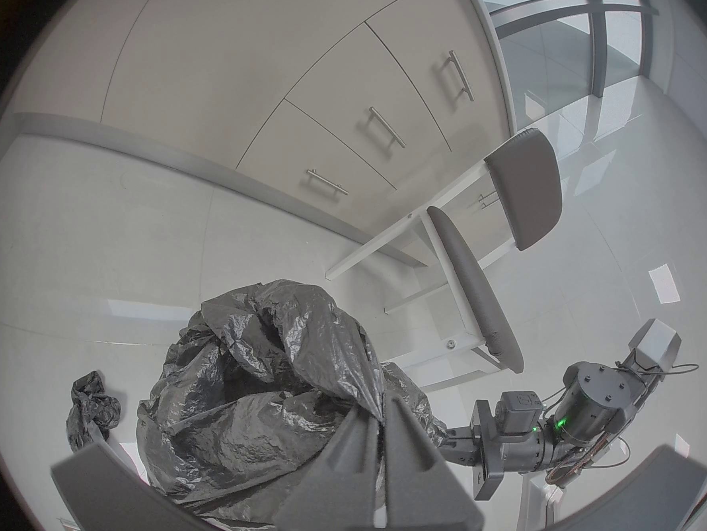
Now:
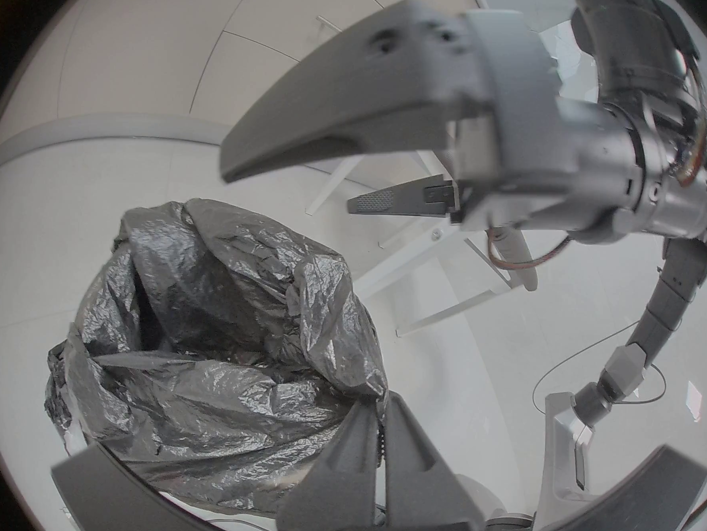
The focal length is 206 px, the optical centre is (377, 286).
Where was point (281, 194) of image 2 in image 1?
[306, 257]
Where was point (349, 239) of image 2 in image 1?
[360, 305]
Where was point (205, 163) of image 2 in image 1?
[245, 214]
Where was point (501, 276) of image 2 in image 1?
[493, 363]
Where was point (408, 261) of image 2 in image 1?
[426, 360]
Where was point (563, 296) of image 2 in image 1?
[548, 366]
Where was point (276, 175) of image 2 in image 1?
[303, 237]
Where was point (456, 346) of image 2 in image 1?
[445, 409]
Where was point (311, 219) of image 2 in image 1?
[330, 284]
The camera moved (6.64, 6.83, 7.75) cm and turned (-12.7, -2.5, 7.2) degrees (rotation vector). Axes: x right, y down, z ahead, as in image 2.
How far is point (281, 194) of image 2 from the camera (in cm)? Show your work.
Match in image 1: (306, 257)
Lens distortion: too large to triangulate
Depth by eye ≈ 57.1 cm
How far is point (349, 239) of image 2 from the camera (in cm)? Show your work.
Match in image 1: (360, 305)
Lens distortion: small
Corrected for the turn = (360, 305) rotated by (12.7, 2.5, -7.2) degrees = (369, 261)
Shift in y = 261 − 239 = 22 px
Pixels from centre = 261 − 286 = -25 px
Depth = (focal length × move down − pixels from centre × move ahead) / shift = (206 × 6.83 − (-25) × 7.75) / 22 = (1406.98 − (-193.75)) / 22 = 1600.73 / 22 = 72.8 cm
